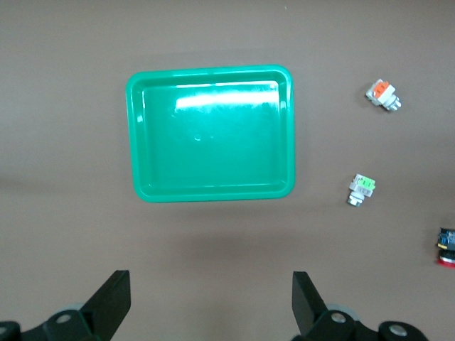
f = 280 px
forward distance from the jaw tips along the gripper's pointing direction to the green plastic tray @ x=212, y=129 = 0.42 metres.
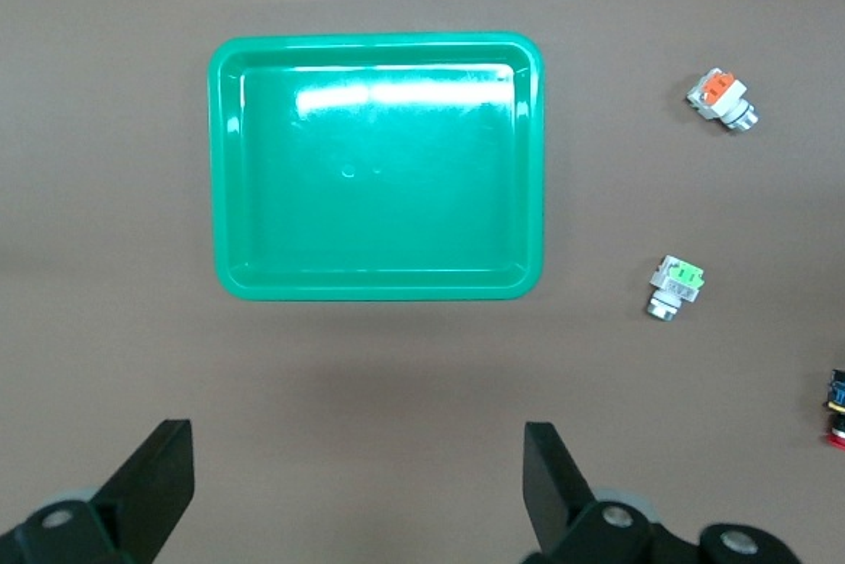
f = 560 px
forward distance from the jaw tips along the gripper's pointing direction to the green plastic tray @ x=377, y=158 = 0.43 metres.
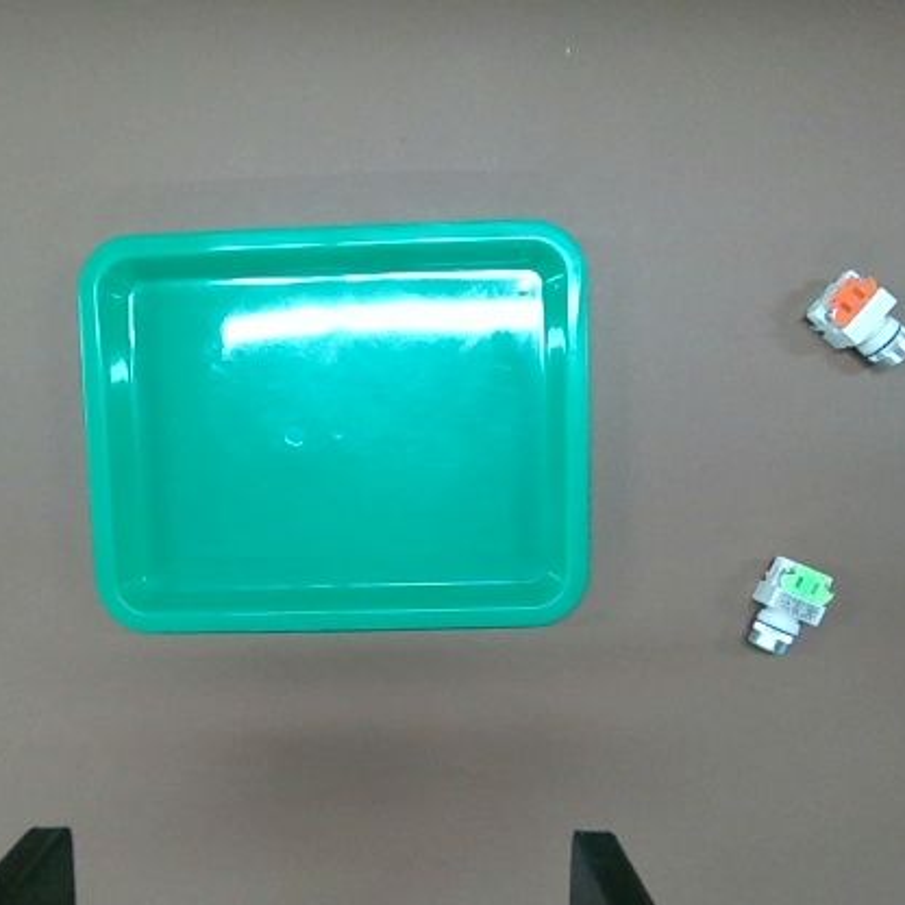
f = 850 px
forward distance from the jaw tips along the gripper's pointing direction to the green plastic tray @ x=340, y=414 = 0.42 metres.
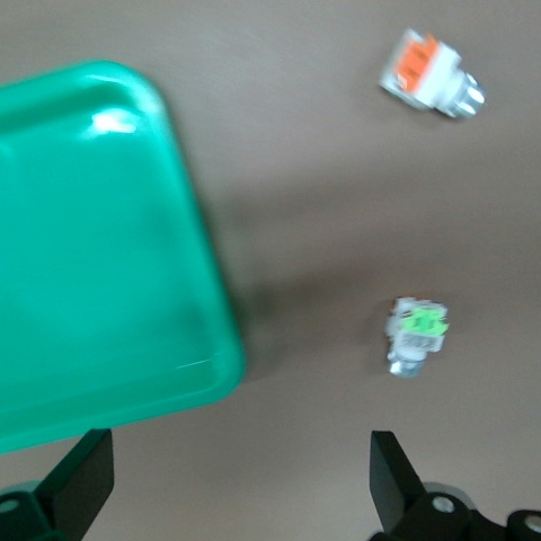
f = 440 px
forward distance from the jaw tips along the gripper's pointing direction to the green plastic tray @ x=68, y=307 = 0.19 metres.
